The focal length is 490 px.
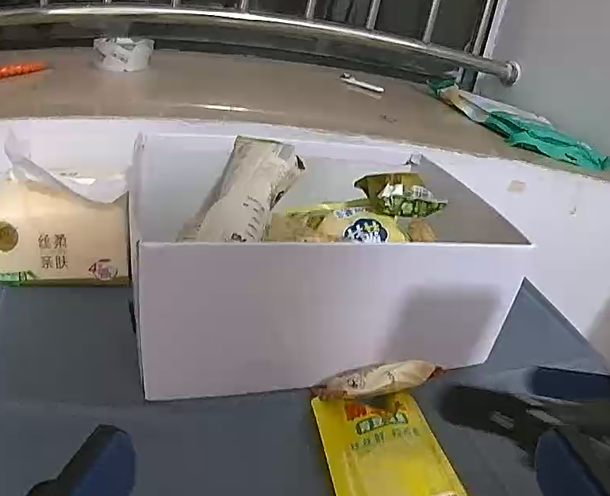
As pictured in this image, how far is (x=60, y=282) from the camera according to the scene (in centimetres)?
38.0

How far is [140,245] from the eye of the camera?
0.243 meters

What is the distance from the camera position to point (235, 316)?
0.925 ft

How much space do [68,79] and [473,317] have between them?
0.585 meters

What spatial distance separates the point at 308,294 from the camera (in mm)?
290

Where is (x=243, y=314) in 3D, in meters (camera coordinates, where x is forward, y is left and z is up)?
(0.284, 0.036, -0.039)

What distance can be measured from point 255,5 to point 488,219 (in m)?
0.678

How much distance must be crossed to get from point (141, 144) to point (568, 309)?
75.3 centimetres

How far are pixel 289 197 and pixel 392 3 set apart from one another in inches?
25.75

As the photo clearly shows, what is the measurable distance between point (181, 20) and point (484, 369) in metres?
0.750

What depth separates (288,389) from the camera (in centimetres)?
32.9

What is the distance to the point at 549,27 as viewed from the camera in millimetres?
866

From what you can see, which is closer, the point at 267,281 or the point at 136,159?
the point at 267,281

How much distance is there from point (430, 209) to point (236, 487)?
26.6cm

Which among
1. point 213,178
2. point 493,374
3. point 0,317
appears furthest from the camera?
point 213,178

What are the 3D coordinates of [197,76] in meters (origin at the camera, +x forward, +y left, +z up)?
(0.691, 0.162, 0.258)

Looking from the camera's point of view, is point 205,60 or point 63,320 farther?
point 205,60

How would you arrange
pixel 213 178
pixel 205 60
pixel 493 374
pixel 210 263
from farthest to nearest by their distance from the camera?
pixel 205 60 > pixel 213 178 > pixel 493 374 > pixel 210 263

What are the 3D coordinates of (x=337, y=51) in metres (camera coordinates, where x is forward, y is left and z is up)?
(1.007, -0.065, 0.431)

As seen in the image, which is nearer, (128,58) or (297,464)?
(297,464)

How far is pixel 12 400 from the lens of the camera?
0.270 meters

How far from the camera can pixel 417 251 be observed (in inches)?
11.78

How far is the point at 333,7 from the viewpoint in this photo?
882 mm
